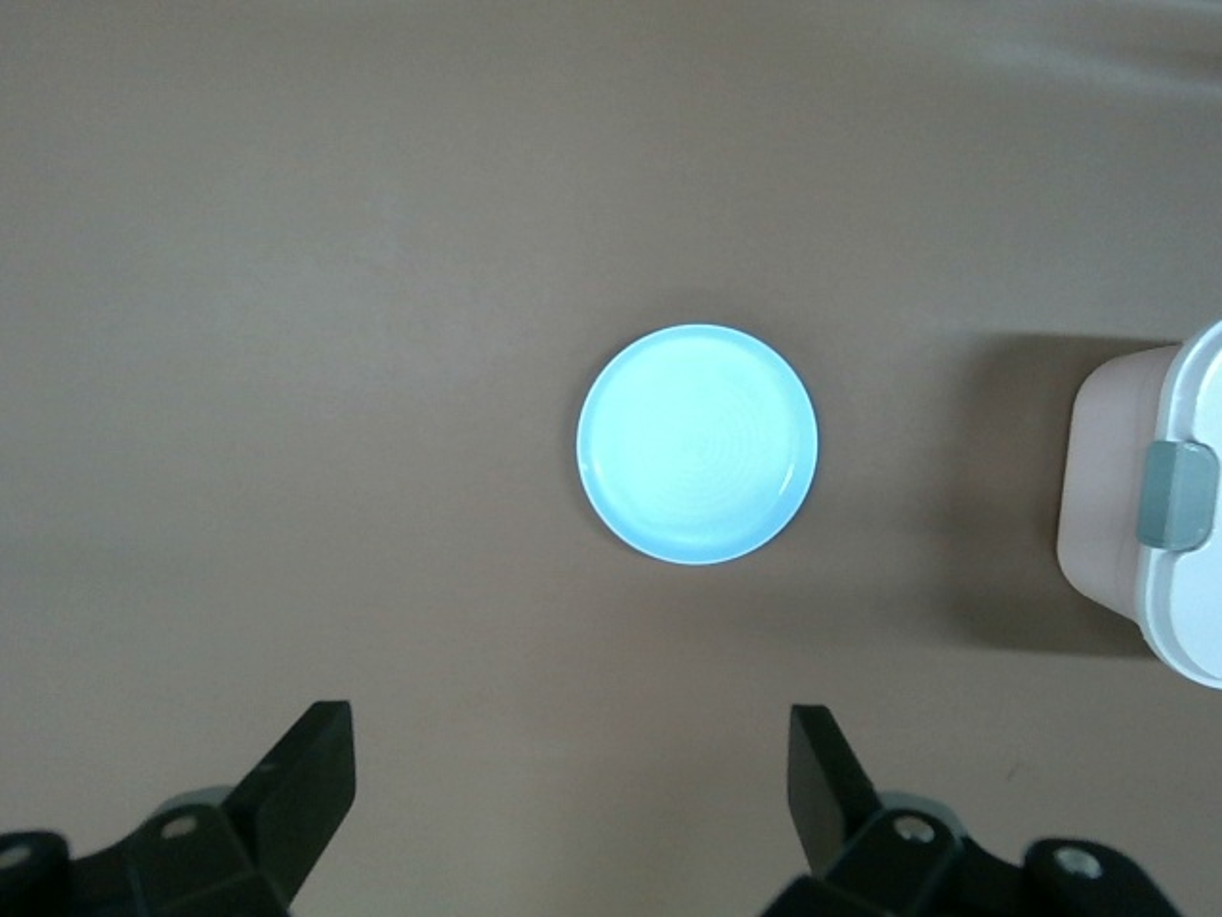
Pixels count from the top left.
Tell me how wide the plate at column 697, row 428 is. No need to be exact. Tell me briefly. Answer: Close to 186 millimeters.
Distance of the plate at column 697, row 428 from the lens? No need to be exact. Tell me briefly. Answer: Roughly 583 millimeters from the viewpoint.
